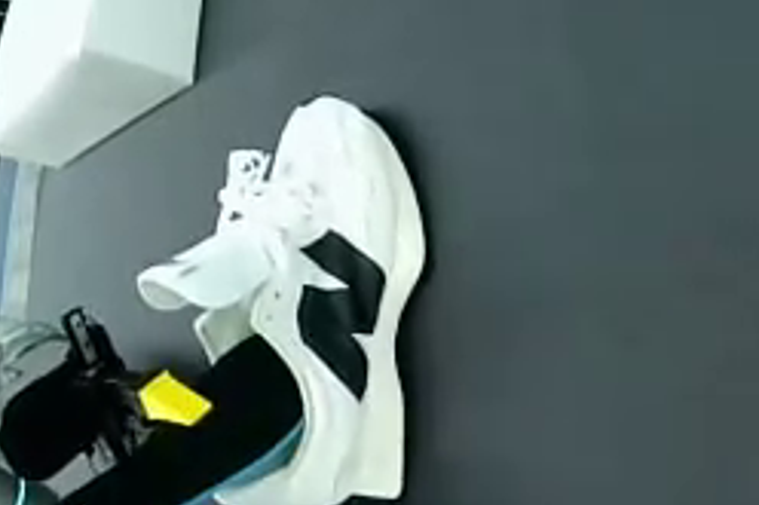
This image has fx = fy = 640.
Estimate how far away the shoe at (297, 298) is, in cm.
42.9
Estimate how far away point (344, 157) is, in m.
0.415
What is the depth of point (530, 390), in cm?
36.2
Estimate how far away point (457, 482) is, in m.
0.392
